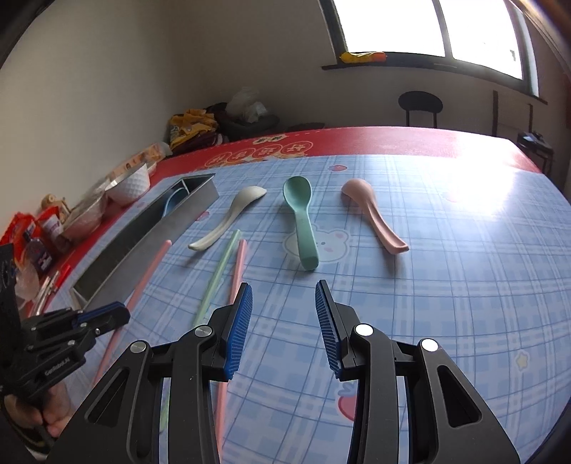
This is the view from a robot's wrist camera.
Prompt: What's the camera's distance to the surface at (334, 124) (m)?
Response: Roughly 1.119 metres

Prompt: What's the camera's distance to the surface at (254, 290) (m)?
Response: Roughly 0.188 metres

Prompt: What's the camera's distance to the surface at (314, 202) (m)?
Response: Roughly 0.271 metres

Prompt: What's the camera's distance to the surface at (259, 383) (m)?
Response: Roughly 0.124 metres

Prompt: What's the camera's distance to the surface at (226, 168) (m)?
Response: Roughly 0.458 metres

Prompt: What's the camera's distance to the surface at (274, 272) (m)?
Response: Roughly 0.200 metres

